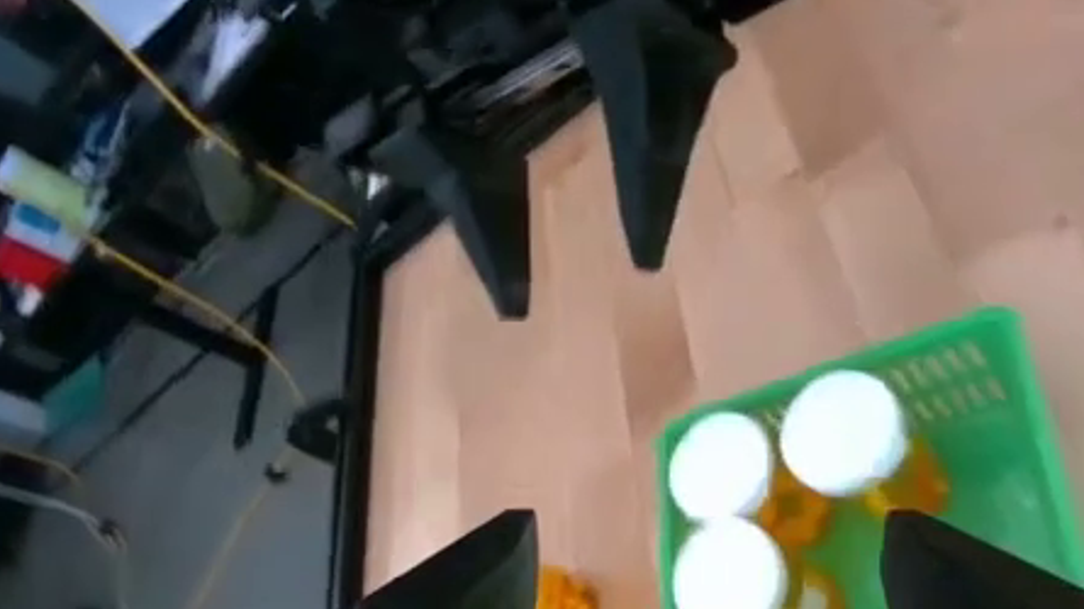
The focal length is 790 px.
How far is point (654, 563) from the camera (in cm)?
39.8
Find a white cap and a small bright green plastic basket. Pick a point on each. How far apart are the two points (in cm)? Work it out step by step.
White cap: pixel (841, 432), depth ≈ 28.1 cm
Small bright green plastic basket: pixel (956, 369), depth ≈ 29.9 cm
Gap in the image plane ≈ 5.5 cm
Depth gap = 29.9 - 28.1 = 1.8 cm
Straight-line distance = sqrt(gap in the image plane^2 + depth gap^2) = sqrt(5.5^2 + 1.8^2) = 5.8 cm
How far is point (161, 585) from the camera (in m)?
2.732
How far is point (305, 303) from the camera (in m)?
2.881
